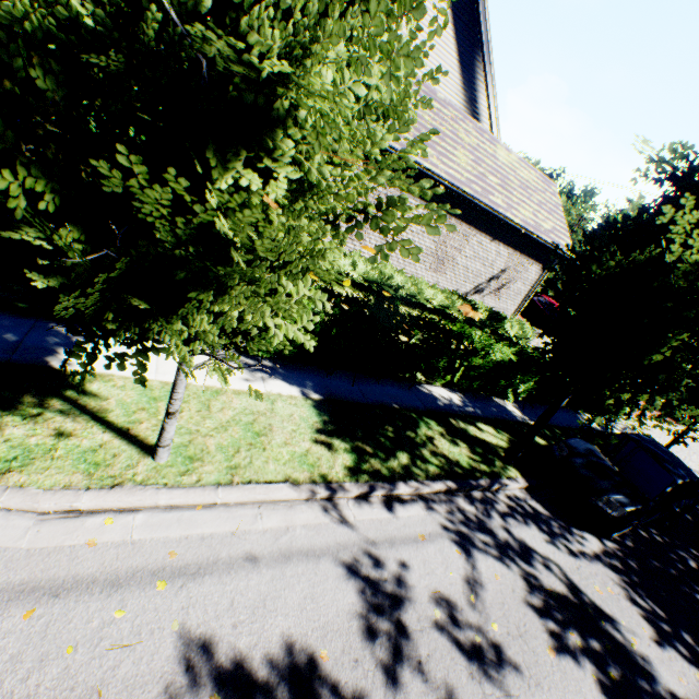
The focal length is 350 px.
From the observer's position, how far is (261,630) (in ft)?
11.0

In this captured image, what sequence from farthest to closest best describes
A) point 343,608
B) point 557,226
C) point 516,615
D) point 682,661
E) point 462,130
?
point 557,226, point 462,130, point 682,661, point 516,615, point 343,608

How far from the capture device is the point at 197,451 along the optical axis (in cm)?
457

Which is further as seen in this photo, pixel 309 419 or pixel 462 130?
pixel 462 130

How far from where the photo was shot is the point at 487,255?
41.6 feet

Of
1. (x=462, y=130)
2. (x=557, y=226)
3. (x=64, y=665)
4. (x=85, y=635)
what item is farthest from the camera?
(x=557, y=226)

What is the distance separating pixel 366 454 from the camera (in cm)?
600

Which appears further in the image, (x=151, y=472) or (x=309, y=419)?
(x=309, y=419)

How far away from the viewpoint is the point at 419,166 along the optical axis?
385 inches

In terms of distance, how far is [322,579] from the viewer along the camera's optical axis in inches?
158

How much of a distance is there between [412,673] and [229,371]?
3593mm

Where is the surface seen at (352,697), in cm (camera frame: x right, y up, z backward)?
(3, -319, -321)

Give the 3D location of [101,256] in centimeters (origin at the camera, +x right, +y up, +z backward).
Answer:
(-169, 64, -238)

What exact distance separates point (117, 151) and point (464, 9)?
61.0ft

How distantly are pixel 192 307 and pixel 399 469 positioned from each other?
15.8ft

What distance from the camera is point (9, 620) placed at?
2695mm

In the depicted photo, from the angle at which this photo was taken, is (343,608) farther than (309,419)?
No

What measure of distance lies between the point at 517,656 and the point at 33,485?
5.71 metres

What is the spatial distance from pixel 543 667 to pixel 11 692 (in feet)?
17.2

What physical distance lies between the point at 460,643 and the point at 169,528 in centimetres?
356

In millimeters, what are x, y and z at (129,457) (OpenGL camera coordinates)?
(-2588, -1265, -4109)

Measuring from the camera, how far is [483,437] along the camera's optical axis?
331 inches

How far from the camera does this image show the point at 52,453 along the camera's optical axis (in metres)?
3.77
